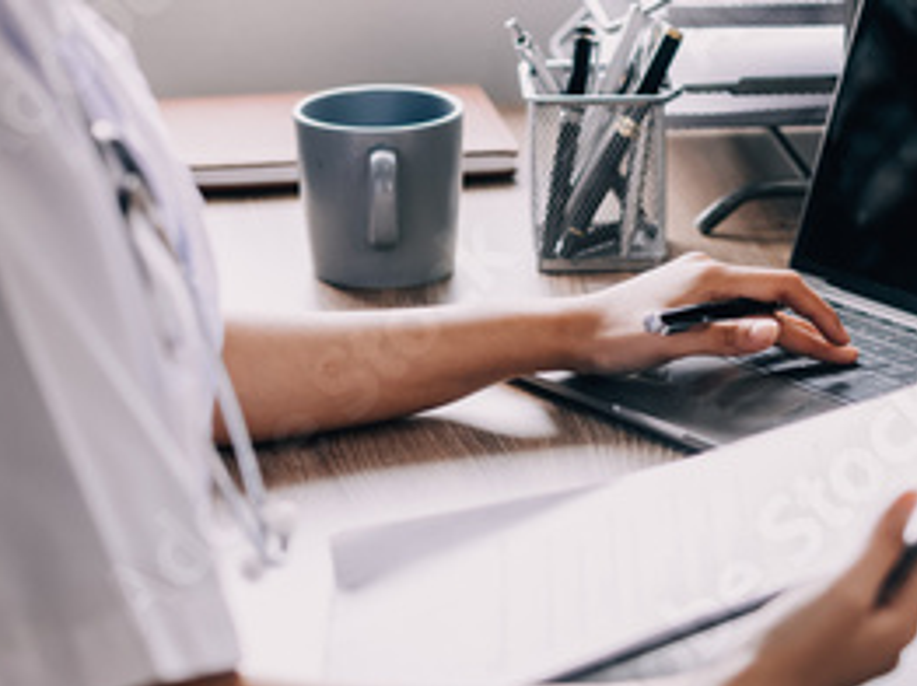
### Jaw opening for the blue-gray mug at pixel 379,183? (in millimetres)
75

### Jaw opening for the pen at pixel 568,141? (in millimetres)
9

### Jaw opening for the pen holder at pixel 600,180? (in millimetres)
65

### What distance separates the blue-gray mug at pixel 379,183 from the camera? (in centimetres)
159.6

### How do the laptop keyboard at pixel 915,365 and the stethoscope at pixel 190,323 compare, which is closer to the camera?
stethoscope

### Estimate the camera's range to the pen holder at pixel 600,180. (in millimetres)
1636

